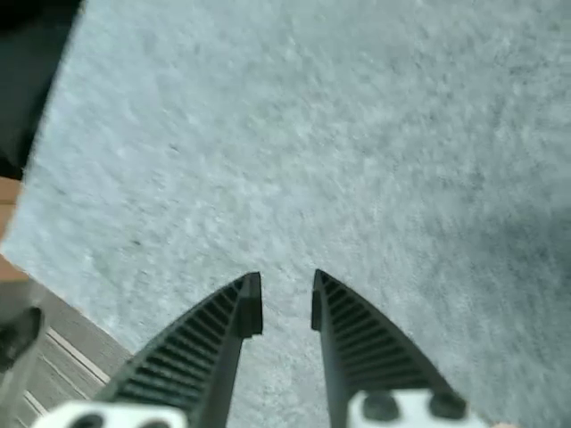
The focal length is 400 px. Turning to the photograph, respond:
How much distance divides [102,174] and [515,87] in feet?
1.028

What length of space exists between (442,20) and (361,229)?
0.432 ft

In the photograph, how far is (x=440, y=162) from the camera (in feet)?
0.750

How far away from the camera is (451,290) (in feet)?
0.713

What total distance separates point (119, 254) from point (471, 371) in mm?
264

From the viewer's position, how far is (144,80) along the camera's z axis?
34.1 centimetres

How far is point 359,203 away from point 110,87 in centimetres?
25.3

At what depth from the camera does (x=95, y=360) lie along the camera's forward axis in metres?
1.243

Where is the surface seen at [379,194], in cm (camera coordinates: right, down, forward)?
(5.7, -1.2, 24.1)

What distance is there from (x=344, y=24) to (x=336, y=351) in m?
0.234

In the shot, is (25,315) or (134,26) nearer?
(134,26)

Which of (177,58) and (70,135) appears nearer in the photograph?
(177,58)

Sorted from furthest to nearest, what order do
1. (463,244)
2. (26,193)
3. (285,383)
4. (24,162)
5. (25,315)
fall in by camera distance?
(25,315), (24,162), (26,193), (285,383), (463,244)

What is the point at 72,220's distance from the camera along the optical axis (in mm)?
359

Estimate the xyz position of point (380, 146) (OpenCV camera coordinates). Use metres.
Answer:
(0.059, -0.042, 0.245)

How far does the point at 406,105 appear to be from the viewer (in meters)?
0.241

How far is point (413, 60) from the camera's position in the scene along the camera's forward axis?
24.2 cm

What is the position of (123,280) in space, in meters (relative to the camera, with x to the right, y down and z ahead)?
(-0.128, 0.052, 0.324)

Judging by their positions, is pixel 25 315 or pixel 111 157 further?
pixel 25 315

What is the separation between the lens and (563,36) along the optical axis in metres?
0.209

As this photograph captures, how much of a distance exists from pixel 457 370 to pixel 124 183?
278 mm

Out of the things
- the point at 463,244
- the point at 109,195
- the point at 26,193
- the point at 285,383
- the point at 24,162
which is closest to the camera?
the point at 463,244

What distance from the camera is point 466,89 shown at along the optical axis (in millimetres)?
227
